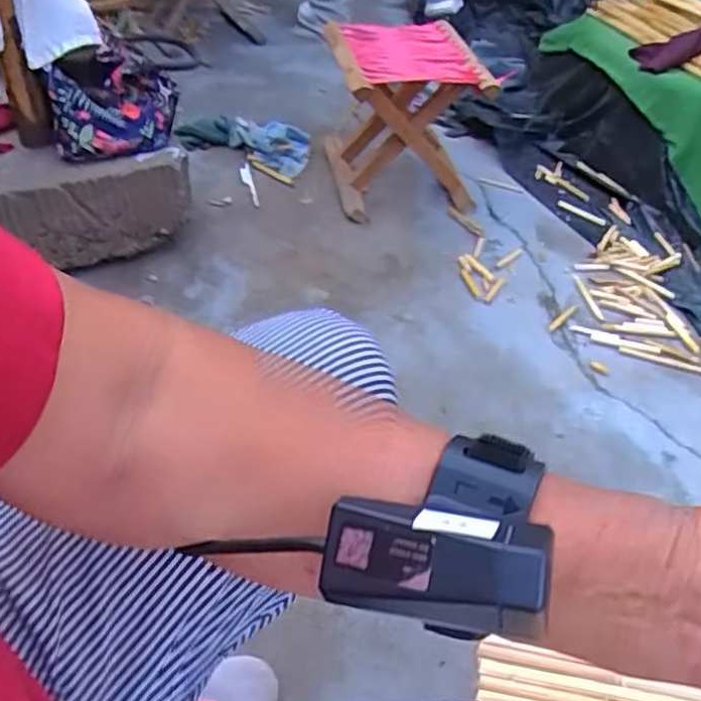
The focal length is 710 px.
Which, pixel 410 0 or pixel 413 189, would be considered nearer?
pixel 413 189

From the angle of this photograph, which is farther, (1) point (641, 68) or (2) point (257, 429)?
(1) point (641, 68)

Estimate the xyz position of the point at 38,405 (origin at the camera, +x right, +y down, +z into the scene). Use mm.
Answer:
(-105, 18, 246)

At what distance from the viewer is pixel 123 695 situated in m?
0.366

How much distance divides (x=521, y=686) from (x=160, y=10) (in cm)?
185.8

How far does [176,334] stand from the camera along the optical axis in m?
0.278

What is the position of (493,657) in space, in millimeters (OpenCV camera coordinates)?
(86, 184, 433)

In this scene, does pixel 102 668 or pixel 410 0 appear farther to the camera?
pixel 410 0

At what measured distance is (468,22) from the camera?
1962 mm

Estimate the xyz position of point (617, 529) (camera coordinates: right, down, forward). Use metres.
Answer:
(0.090, 0.060, 0.238)

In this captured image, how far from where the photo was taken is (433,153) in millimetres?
1314

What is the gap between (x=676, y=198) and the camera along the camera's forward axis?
1.260m

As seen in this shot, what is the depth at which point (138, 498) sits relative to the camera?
267 mm

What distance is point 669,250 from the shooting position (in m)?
1.217

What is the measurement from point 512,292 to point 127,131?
63.4cm

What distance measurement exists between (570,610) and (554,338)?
2.814 ft

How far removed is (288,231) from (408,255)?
0.224m

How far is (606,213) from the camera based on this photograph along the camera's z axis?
4.259 feet

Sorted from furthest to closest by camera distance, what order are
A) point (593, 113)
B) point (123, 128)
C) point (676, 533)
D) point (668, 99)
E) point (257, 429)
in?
point (593, 113) → point (668, 99) → point (123, 128) → point (257, 429) → point (676, 533)

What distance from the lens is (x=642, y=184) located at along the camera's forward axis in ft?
4.458

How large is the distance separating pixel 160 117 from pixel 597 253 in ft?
2.473

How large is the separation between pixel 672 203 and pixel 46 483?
125.8 centimetres

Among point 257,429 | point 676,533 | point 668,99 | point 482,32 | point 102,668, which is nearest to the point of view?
point 676,533
